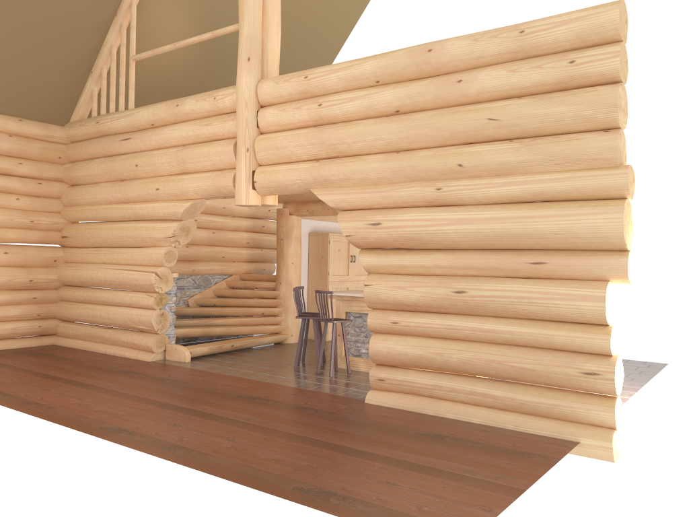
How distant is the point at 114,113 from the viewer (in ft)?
36.6

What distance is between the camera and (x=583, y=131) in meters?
6.32

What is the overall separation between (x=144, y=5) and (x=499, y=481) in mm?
10664

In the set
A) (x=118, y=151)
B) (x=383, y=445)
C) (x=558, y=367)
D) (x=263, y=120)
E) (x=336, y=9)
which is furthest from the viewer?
(x=336, y=9)

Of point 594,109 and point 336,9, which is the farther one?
point 336,9

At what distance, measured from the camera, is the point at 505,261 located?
6.68m

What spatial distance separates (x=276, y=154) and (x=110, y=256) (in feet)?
14.6

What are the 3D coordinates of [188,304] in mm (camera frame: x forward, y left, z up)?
(12490, 3261, -965)

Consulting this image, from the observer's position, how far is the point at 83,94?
11825 mm

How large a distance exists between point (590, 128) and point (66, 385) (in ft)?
24.2

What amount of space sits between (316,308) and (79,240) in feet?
16.8

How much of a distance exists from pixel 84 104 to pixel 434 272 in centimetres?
846

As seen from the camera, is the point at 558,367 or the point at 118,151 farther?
the point at 118,151

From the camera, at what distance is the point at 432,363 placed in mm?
7083

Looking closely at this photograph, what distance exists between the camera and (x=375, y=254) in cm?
772

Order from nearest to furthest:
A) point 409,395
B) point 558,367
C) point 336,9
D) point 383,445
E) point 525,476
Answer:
point 525,476, point 383,445, point 558,367, point 409,395, point 336,9

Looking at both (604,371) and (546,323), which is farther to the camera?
(546,323)

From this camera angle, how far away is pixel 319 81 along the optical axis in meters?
8.23

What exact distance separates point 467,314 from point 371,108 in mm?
2951

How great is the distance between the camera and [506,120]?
662 centimetres

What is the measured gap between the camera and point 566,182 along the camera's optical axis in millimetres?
6254

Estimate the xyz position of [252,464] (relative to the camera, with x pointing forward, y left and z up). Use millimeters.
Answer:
(5190, 799, -1788)

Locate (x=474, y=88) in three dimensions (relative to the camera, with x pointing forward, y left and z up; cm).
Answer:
(693, -150, 197)
